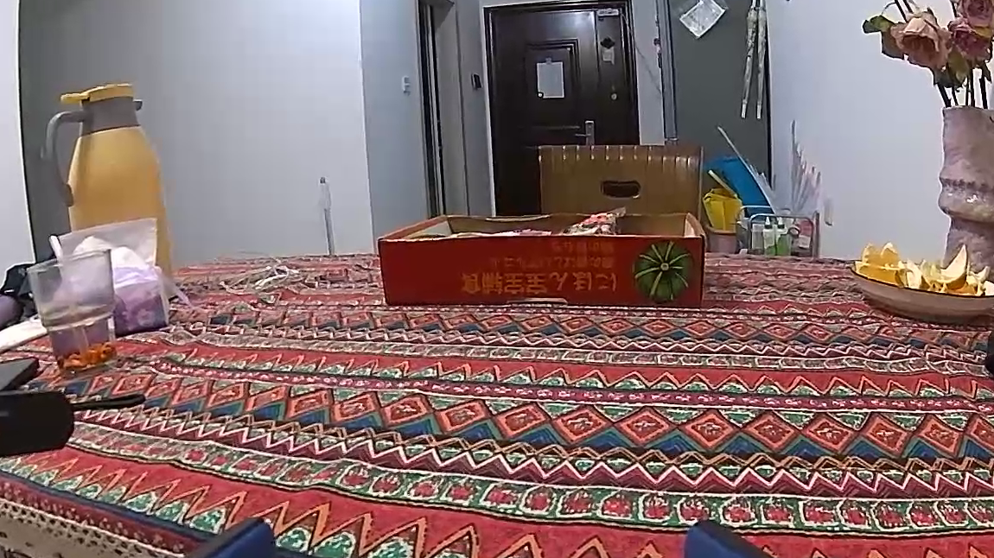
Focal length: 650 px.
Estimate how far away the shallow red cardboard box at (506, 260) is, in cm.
64.0
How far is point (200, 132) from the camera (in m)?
3.143
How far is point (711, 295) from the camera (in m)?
0.639
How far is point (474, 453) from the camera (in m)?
0.328
